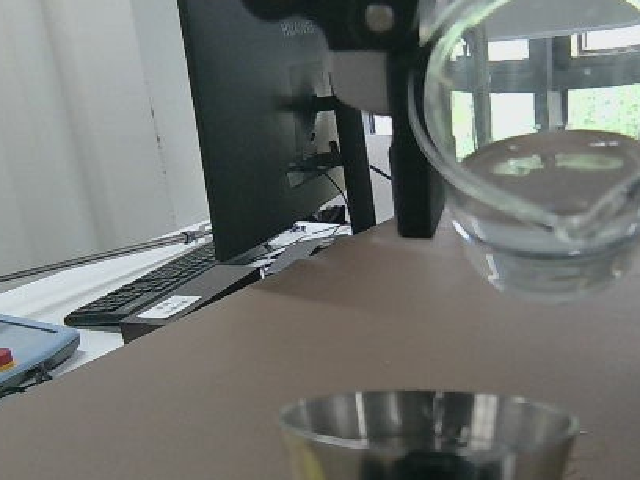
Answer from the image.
What is the depth value of the spot at (170, 317)?
A: 1655 millimetres
B: 946 millimetres
Answer:
B
What is the depth value of the spot at (298, 137)?
A: 1096 millimetres
B: 5179 millimetres
C: 3086 millimetres
D: 1839 millimetres
Answer:
A
What is the depth value of the spot at (68, 65)?
A: 2493 millimetres
B: 5211 millimetres
C: 1192 millimetres
Answer:
A
What is the depth value of the spot at (474, 312)?
A: 121 millimetres
B: 735 millimetres
C: 403 millimetres
D: 221 millimetres
Answer:
B
